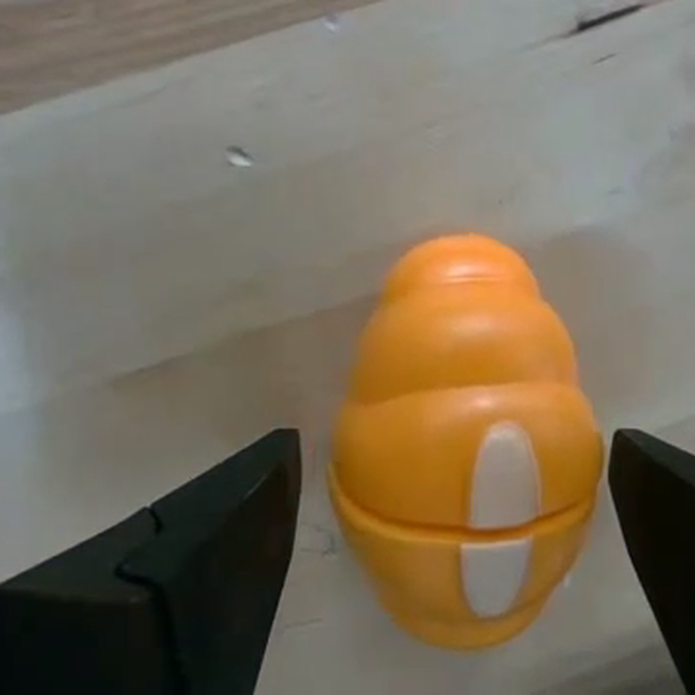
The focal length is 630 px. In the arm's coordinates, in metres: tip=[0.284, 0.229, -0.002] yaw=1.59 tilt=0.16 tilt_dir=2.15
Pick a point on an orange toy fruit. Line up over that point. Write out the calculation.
Orange toy fruit: pixel (466, 441)
Where the gripper would land: (468, 462)
Offset right in the image: about -0.005 m
Offset up in the image: about 0.013 m
Image right, in the arm's axes = (cos(yaw), sin(yaw)) = (cos(1.59), sin(1.59)) = (-0.019, 1.000)
Image up, in the arm's axes = (-sin(yaw), cos(yaw)) = (-1.000, -0.019)
Move = offset right * image right + offset up * image up = -0.005 * (-0.019, 1.000) + 0.013 * (-1.000, -0.019) = (-0.013, -0.005) m
Target = tip + move = (0.284, 0.229) + (-0.013, -0.005) = (0.271, 0.224) m
Length of the move = sqrt((-0.013)^2 + (-0.005)^2) = 0.014 m
Lined up before the move (within 0.02 m)? 0.014 < 0.02, so yes
